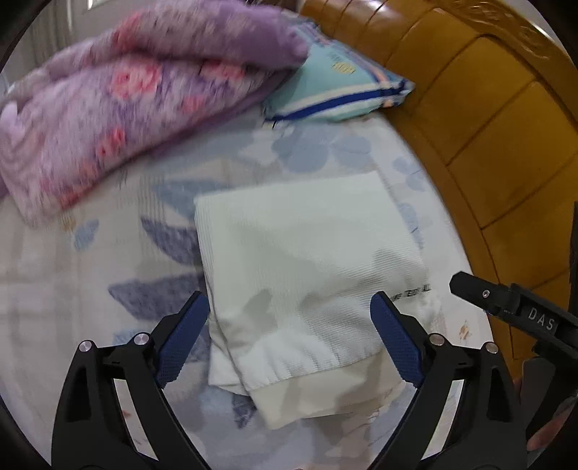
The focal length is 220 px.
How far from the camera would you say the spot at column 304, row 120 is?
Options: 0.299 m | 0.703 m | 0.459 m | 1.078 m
0.459 m
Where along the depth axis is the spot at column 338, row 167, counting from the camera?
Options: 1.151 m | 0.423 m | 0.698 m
0.423 m
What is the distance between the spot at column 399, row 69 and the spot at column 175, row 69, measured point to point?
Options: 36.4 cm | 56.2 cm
56.2 cm
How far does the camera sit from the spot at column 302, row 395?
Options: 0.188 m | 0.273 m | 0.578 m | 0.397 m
0.188 m
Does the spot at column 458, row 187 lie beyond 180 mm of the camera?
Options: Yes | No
Yes
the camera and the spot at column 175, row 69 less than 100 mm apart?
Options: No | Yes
No
